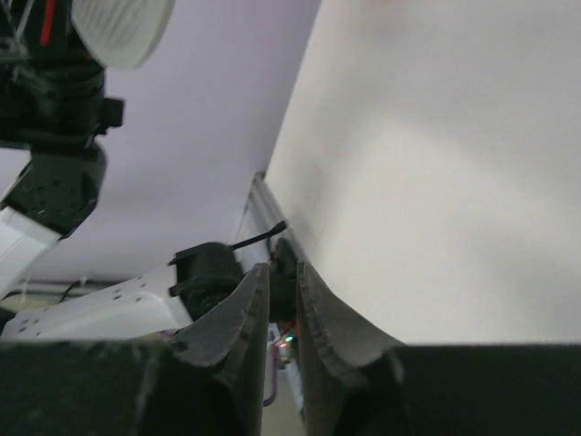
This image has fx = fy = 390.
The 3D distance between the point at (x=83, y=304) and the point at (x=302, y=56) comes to 0.498 m.
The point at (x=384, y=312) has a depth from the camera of 0.332 m.
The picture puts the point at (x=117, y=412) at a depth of 0.029 m.
